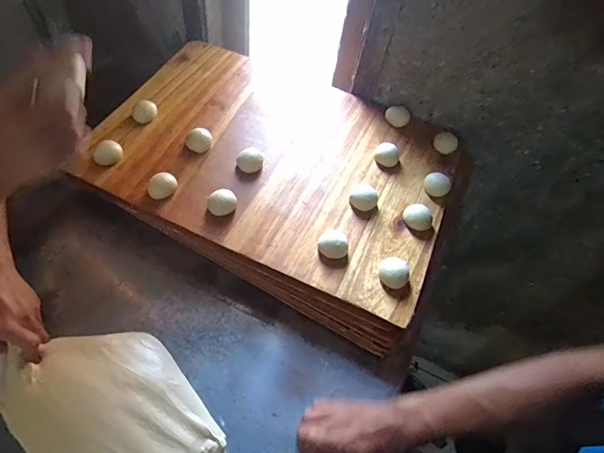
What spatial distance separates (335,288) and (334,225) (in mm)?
106

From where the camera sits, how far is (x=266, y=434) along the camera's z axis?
0.511 meters

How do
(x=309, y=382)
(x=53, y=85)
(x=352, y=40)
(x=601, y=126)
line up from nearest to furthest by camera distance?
1. (x=53, y=85)
2. (x=309, y=382)
3. (x=601, y=126)
4. (x=352, y=40)

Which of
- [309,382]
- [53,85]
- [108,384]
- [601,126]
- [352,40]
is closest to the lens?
[53,85]

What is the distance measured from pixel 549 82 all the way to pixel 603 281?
1.732ft

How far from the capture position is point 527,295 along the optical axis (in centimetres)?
106.4

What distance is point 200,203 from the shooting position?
24.19 inches

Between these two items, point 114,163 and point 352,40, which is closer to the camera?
point 114,163

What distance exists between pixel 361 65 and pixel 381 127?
0.133 m

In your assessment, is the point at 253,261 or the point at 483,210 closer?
the point at 253,261

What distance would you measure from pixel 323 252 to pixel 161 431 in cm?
31.3

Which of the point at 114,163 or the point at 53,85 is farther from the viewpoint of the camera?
the point at 114,163

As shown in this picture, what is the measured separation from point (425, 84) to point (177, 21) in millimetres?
557

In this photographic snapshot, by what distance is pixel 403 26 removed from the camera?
0.708m

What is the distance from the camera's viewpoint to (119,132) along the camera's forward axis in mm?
681

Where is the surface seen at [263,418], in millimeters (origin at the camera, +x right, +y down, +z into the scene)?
(-53, 256, 520)

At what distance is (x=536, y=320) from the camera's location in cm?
111.6

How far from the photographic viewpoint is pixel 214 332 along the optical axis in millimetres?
571

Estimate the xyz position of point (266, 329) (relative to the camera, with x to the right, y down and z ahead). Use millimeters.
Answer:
(-56, 155, 589)

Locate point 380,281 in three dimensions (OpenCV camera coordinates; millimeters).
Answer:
(112, 80, 579)

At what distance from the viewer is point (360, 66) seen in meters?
0.782

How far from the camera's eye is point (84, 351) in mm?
504

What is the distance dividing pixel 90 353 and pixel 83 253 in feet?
0.610
